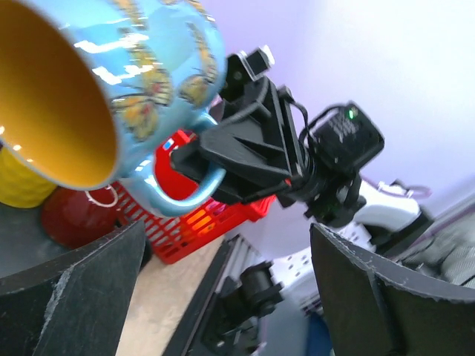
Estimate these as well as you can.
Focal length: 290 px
Measure the gap from the fingertips to the red basket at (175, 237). Use mm. No need to be exact. Answer: My estimate: 421 millimeters.
lateral offset of the mug at (102, 77) from the gripper fingers (mm)? No need to be exact. Answer: Roughly 41 millimeters left.
Determine whether the gripper is lined up with the deeper blue handle to a tolerance of 22 millimeters. Answer yes or no. Answer: No.
If the hand keeps moving straight where it points, how far until the fingertips are level with the deeper blue handle (mm)? No need to be exact. Answer: Approx. 11 millimeters.
Tell me how much farther the gripper must advance to line up with the mug at (102, 77). Use mm. No need to be exact. Answer: Something like 14 millimeters.
